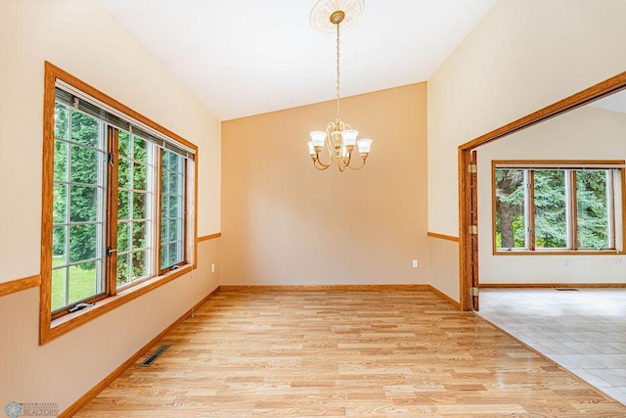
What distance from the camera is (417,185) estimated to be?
484 cm

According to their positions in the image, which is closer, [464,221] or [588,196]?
[464,221]

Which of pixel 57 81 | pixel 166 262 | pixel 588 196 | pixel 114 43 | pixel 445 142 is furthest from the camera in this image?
pixel 588 196

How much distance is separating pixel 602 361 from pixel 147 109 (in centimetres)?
440

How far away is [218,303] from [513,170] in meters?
5.24

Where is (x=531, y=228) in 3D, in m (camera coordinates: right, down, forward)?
(3.76, 0.34, 5.29)

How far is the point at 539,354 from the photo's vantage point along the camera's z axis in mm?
2631

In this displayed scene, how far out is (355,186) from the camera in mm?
4828

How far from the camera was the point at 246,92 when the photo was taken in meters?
3.94

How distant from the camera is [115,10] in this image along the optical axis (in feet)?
7.13

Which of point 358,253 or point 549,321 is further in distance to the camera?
point 358,253

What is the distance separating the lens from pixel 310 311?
380 centimetres

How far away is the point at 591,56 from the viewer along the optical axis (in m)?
2.02

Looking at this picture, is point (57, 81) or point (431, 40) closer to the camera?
point (57, 81)

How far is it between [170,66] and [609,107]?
6550 millimetres

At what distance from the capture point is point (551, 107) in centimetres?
238

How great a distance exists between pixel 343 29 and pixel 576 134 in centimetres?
467

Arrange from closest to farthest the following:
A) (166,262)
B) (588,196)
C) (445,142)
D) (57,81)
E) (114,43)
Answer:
(57,81) < (114,43) < (166,262) < (445,142) < (588,196)

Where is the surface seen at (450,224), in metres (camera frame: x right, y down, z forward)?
(1.84, 0.21, 4.11)

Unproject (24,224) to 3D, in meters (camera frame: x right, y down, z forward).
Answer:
(-1.47, 0.08, 1.57)

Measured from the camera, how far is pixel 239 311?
382cm

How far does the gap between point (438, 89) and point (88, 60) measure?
4.17 meters

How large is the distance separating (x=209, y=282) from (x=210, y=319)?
941mm
